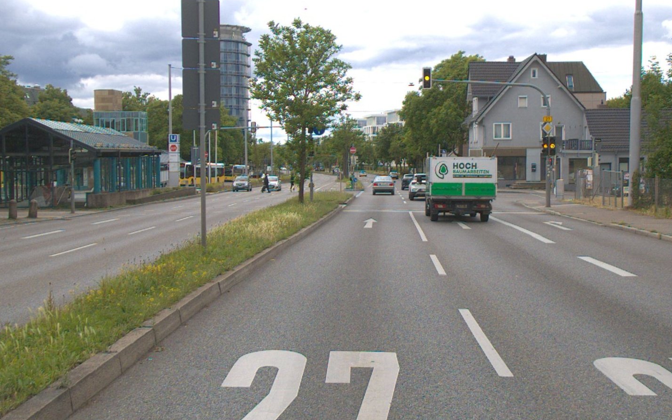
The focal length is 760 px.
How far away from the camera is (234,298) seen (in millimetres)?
9641

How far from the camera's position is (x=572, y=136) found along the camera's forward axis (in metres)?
70.5

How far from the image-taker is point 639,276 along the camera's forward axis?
11.8 m

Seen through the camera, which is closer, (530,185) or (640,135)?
(640,135)

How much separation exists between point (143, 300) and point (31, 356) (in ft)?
7.27

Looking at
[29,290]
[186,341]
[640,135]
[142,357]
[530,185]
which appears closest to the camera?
[142,357]

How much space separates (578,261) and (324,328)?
7721 mm

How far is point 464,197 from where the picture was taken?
2443cm

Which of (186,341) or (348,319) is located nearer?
(186,341)

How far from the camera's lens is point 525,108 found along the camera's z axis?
70690 mm

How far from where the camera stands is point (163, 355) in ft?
21.6

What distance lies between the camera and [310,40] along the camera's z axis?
30069 mm

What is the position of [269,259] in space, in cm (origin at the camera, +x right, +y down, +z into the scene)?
(-118, 82, 1352)

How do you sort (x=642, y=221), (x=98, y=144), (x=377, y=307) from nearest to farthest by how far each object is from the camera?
(x=377, y=307) → (x=642, y=221) → (x=98, y=144)

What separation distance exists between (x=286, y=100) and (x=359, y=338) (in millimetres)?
22509

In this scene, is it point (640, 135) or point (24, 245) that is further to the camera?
point (640, 135)

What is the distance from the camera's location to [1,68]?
166 feet

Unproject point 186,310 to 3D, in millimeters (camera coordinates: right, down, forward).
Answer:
(-1537, 989, 7951)

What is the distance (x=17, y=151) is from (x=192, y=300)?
43.4 metres

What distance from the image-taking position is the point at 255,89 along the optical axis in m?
31.0

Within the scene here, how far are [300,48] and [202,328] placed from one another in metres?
24.7

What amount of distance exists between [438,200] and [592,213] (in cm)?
793

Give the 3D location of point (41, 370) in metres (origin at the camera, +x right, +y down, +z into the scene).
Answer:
(-1.96, 1.02, 5.18)
